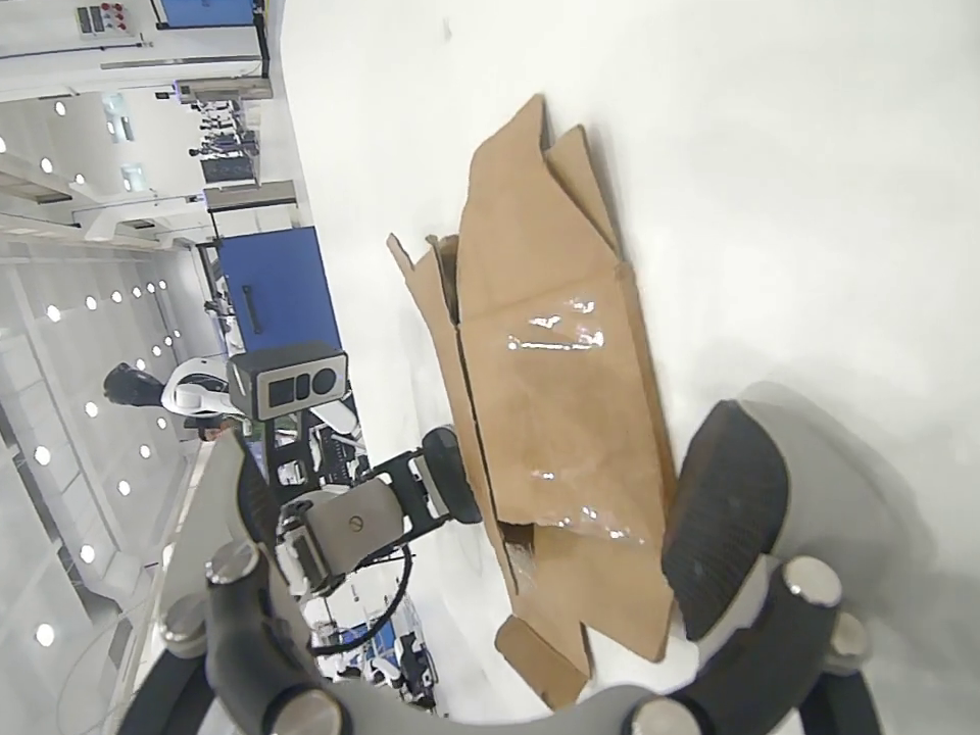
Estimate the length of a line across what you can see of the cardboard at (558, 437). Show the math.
Real size ≈ 18.7 cm
Edge pixels: (480, 147), (612, 637)
Apparent size = √((612 − 480)² + (637 − 147)²) = 507 px
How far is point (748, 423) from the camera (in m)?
0.09
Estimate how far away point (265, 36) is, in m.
4.51
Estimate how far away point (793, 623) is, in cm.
6.3
